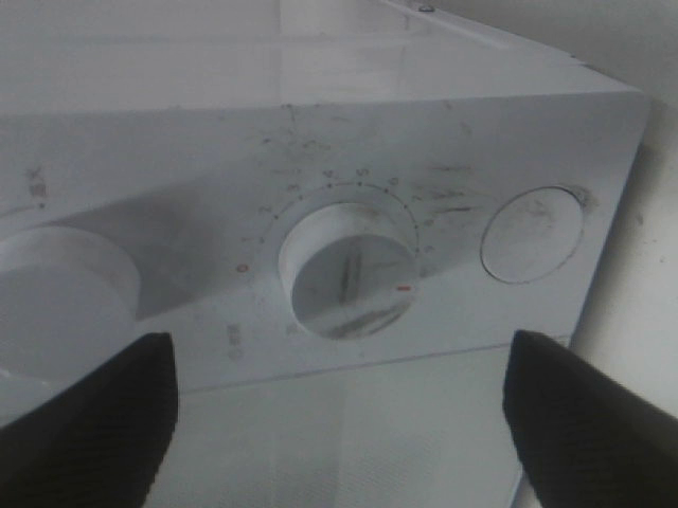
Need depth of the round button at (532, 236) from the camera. 166 mm
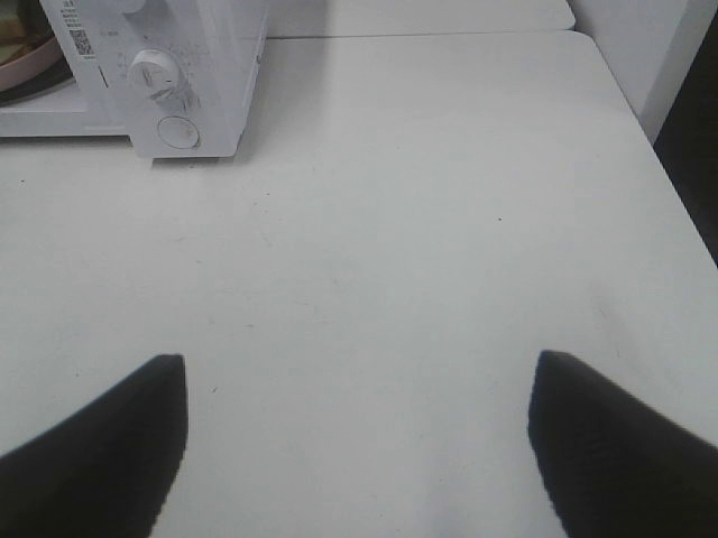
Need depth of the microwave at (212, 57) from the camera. 449 mm
